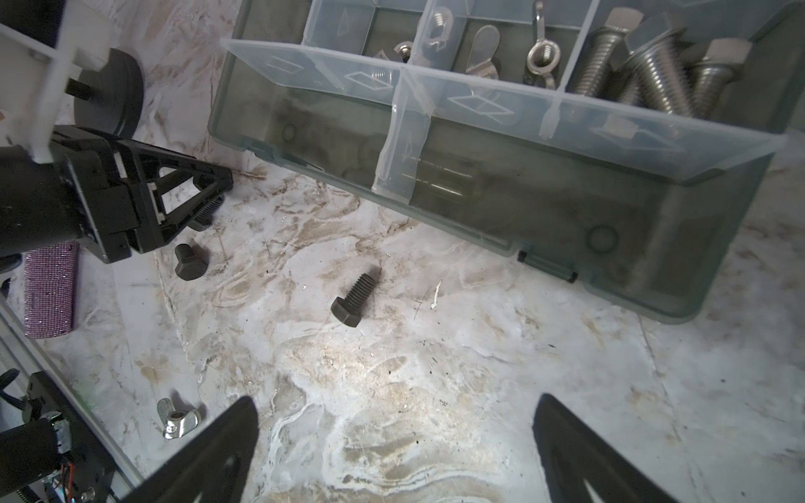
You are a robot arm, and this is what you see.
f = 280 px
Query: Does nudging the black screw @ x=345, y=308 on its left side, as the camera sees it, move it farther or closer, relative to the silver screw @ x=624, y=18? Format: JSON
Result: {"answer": "closer"}
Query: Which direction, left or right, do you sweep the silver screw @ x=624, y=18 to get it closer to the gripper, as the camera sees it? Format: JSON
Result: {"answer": "left"}
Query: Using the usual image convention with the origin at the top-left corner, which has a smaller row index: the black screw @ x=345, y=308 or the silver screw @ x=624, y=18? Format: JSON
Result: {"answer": "the silver screw"}
